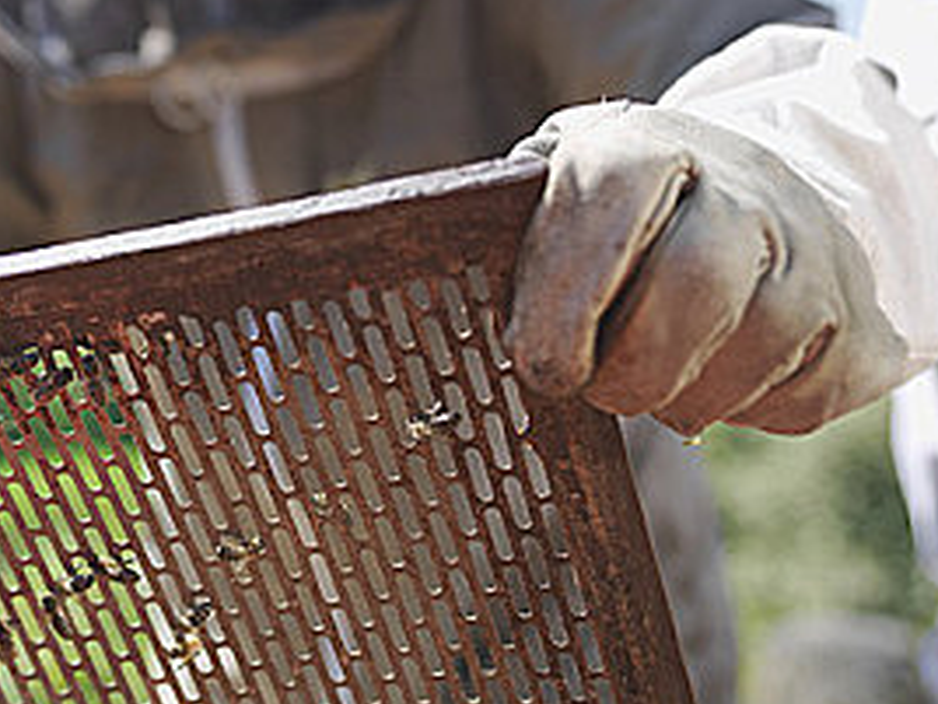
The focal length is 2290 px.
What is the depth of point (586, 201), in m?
0.71
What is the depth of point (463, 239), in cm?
71.2
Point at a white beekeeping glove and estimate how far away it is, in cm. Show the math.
Position in the image: (694, 278)
Edges: (523, 145), (894, 383)
Apparent size = √((894 − 523)² + (383 − 145)²) = 441 px
Actual size ≈ 14.0 cm
Depth = focal length × actual size / apparent size = 2290 × 14.0 / 441 = 72.7 cm
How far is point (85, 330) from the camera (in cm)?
73.4
